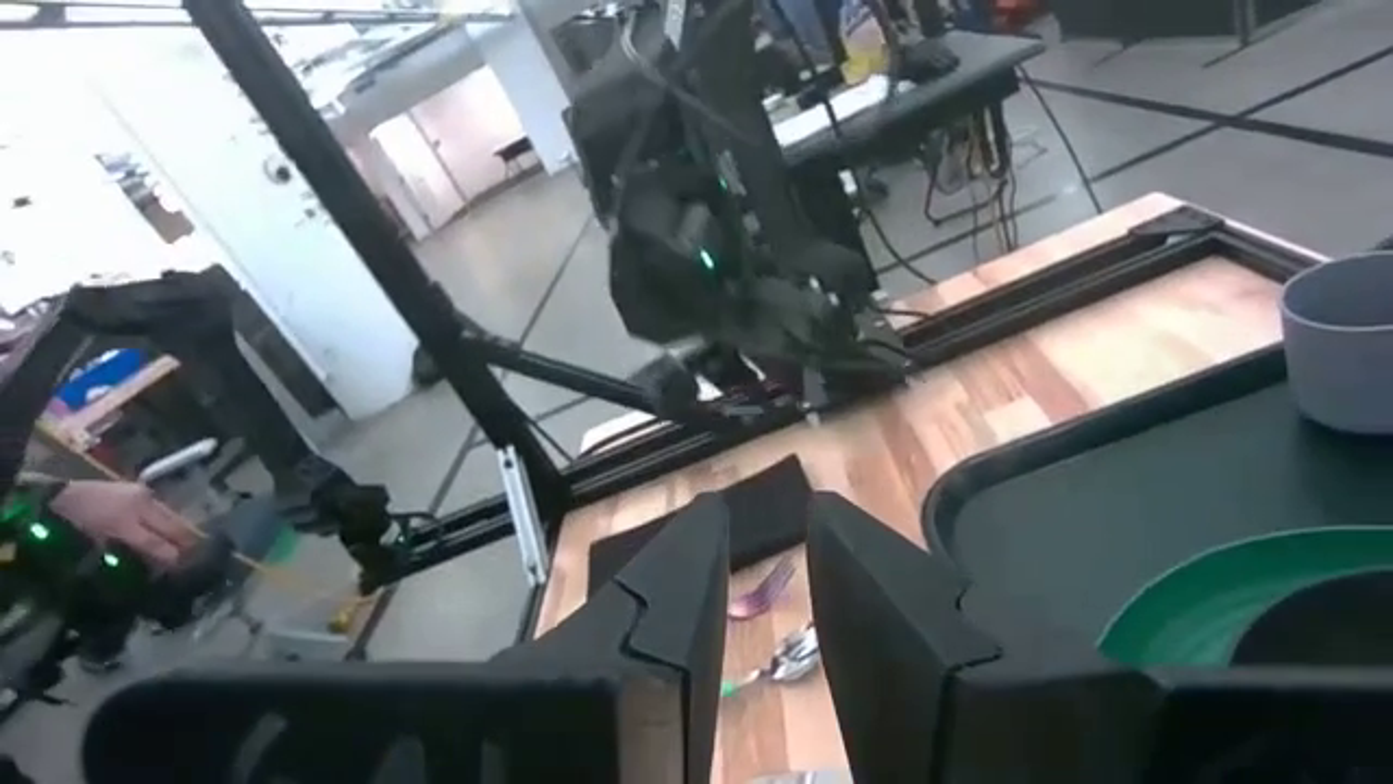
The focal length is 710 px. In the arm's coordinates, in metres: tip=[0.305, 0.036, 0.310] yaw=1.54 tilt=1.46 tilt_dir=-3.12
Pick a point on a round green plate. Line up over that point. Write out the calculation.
Round green plate: at (1187, 617)
Where the gripper would land: below the picture
Error right in the picture ~ 0.147 m
Error up in the picture ~ 0.192 m
Picture right, in the arm's axes = (cos(yaw), sin(yaw)) = (cos(1.54), sin(1.54)) = (0.031, 1.000)
Picture up, in the arm's axes = (-sin(yaw), cos(yaw)) = (-1.000, 0.031)
Move = error right * picture right + error up * picture up = 0.147 * (0.031, 1.000) + 0.192 * (-1.000, 0.031) = (-0.187, 0.153) m
New position = tip + move = (0.305, 0.036) + (-0.187, 0.153) = (0.118, 0.189) m
Distance to move = sqrt((-0.187)**2 + 0.153**2) = 0.242 m
Lined up to begin with (within 0.02 m)? 0.242 >= 0.02, so no
